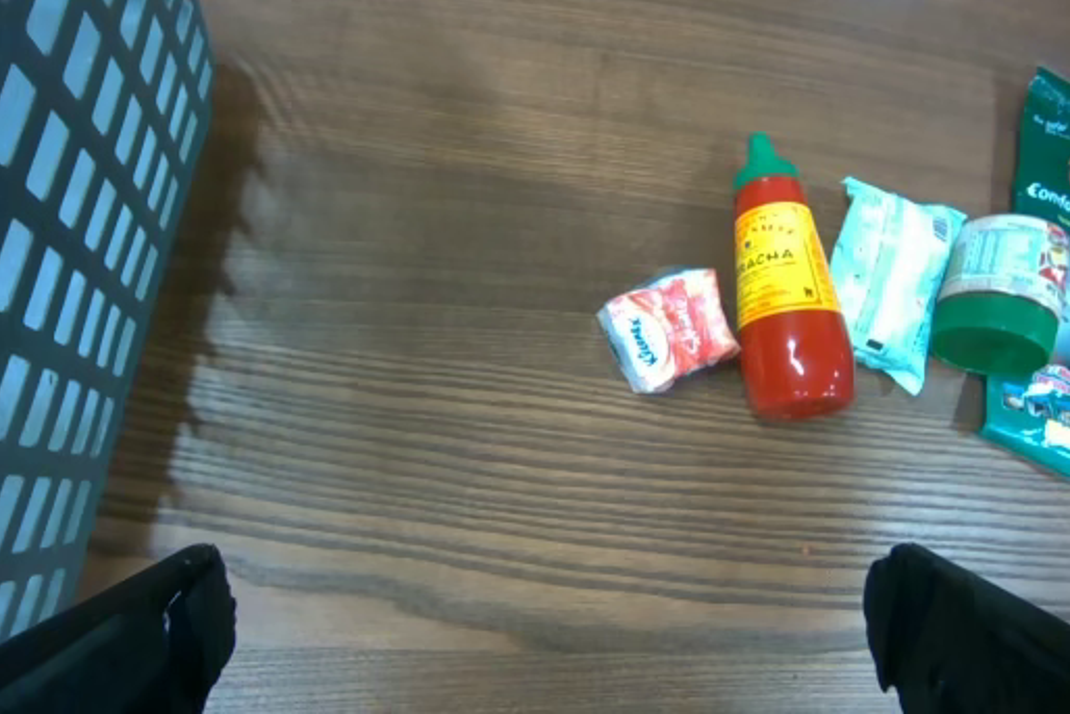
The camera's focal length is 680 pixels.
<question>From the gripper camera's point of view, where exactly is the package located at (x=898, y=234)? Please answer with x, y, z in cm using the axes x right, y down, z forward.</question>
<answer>(21.5, -6.8, 42.8)</answer>
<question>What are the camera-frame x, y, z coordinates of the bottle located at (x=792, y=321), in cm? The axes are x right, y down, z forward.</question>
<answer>(12.7, -1.1, 37.0)</answer>
